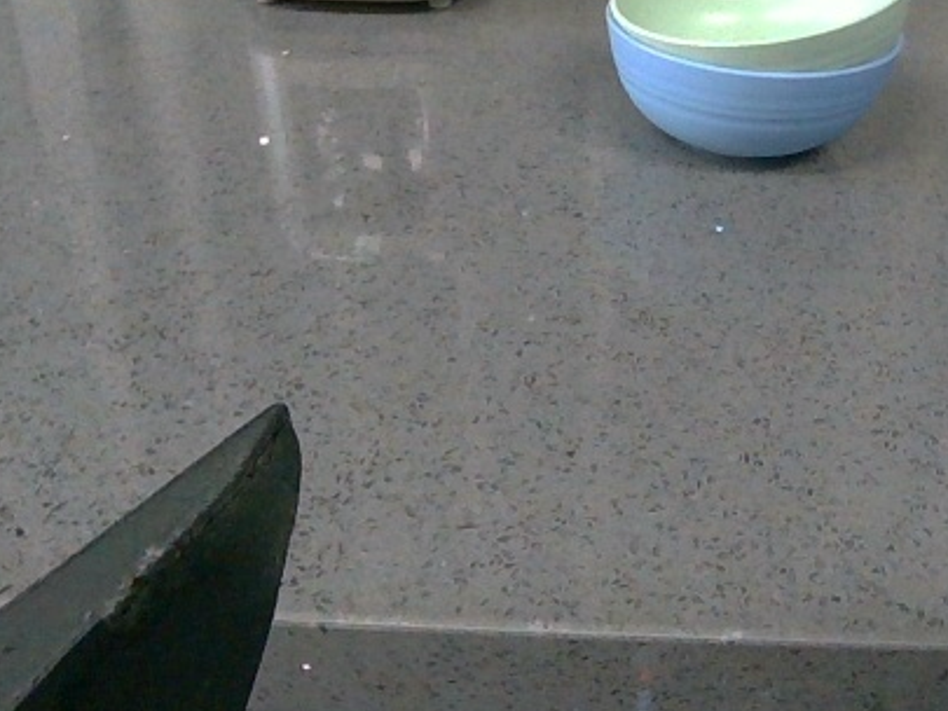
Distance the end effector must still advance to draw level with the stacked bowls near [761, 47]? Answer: Approx. 28cm.
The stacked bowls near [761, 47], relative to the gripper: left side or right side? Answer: Right for the stacked bowls near [761, 47].
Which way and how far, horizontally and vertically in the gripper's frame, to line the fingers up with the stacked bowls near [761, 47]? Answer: Shift 6cm right and 5cm down.
